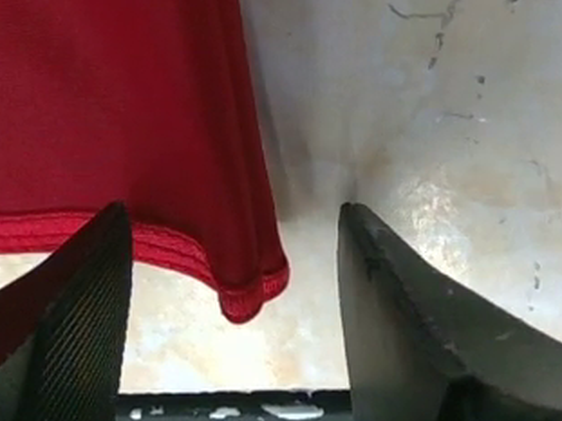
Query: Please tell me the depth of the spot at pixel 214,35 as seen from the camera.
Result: 4.8 inches
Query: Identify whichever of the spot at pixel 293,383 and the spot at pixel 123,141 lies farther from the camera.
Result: the spot at pixel 293,383
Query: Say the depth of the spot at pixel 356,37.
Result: 5.1 inches
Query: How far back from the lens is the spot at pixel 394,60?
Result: 5.1 inches
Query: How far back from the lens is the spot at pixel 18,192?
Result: 6.3 inches
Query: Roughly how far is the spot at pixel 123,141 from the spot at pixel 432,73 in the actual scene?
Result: 2.3 inches
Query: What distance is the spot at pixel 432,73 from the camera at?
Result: 5.2 inches
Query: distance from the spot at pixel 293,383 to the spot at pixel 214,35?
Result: 3.8 inches
